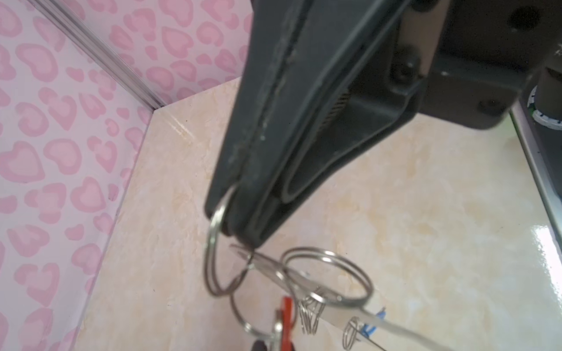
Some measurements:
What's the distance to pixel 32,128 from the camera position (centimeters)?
Pixel 32,128 sits 54.2 cm from the camera.
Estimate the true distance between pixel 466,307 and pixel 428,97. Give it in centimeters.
From pixel 466,307 to pixel 428,97 it is 27.6 cm.
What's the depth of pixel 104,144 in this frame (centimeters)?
Pixel 104,144 sits 66.8 cm from the camera.
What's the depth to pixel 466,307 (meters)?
Measured from the camera, pixel 466,307 is 0.293 m away.
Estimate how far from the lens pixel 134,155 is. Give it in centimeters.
In camera coordinates, pixel 134,155 has a depth of 73.4 cm.
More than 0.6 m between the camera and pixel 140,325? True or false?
False
